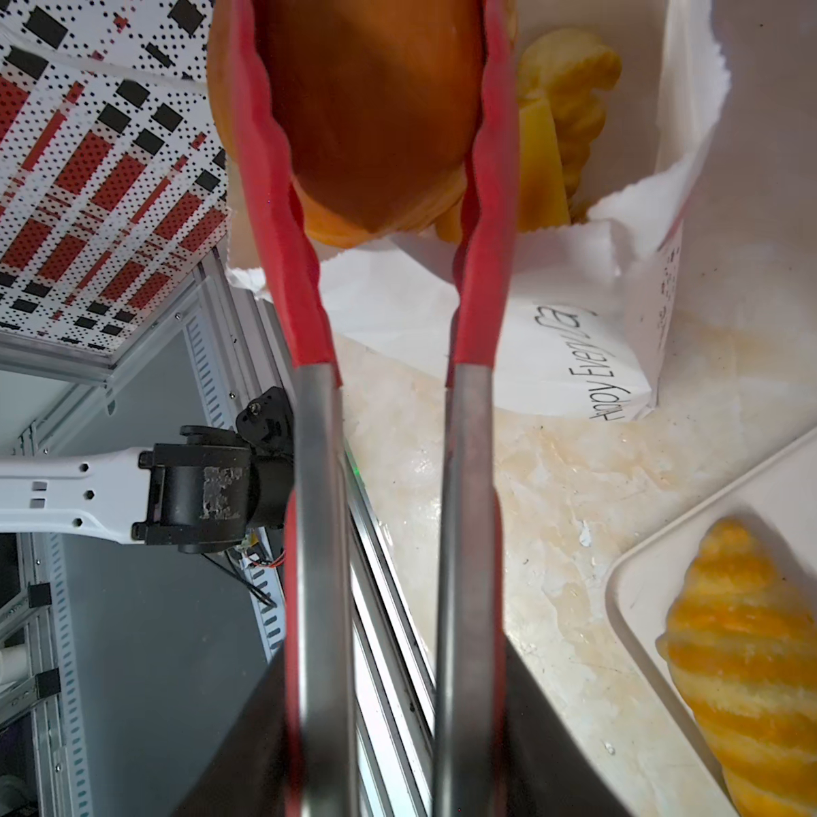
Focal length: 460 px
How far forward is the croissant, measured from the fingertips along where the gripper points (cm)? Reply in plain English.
Along where the gripper points, the separation between its tips and the croissant is 8.8 cm.
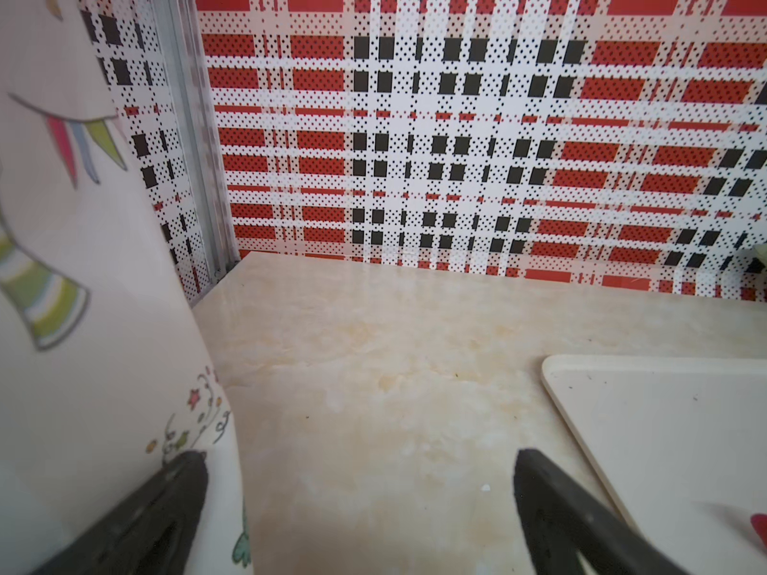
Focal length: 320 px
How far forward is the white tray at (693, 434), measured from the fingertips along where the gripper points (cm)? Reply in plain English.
Along where the gripper points, the separation between its tips and the white tray is 11.9 cm.
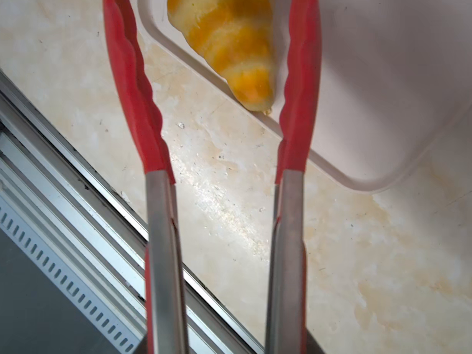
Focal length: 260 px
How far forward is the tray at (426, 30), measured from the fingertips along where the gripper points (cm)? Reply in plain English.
Along where the gripper points, the separation between its tips and the tray is 16.1 cm.
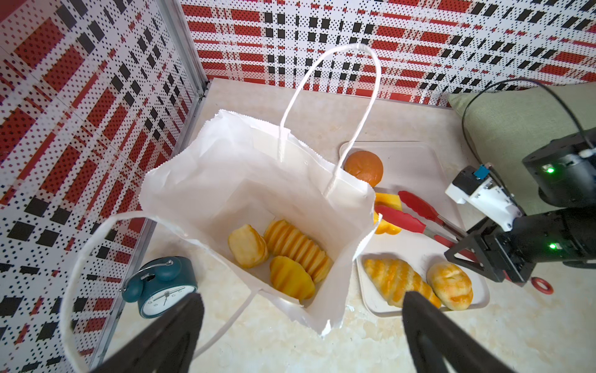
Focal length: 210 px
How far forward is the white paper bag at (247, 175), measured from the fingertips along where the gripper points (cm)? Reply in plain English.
Along where the gripper points, the separation between its tips and the white paper bag is 25.9 cm.
